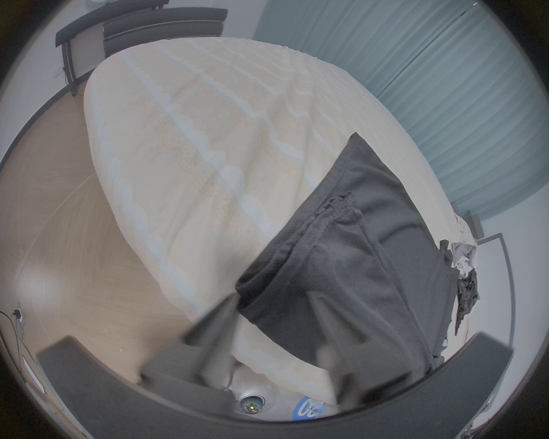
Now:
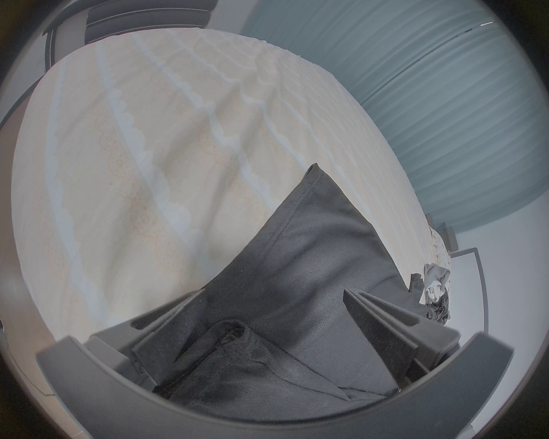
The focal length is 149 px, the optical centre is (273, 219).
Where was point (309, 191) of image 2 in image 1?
[354, 149]
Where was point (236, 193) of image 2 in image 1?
[313, 141]
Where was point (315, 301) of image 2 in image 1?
[372, 215]
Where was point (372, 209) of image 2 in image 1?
[398, 174]
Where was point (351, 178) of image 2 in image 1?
[379, 150]
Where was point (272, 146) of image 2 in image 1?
[324, 120]
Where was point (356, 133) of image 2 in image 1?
[377, 120]
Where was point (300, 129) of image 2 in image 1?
[337, 112]
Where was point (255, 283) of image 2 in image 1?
[335, 189]
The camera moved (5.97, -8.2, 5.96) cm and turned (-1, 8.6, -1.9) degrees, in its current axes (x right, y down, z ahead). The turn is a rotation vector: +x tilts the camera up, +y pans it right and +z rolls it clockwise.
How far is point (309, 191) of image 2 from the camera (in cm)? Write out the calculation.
In image 1: (354, 149)
Lens distortion: too large to triangulate
Depth ≈ 16.4 cm
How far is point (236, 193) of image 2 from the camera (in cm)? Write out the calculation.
In image 1: (313, 141)
Lens distortion: too large to triangulate
Depth ≈ 12.2 cm
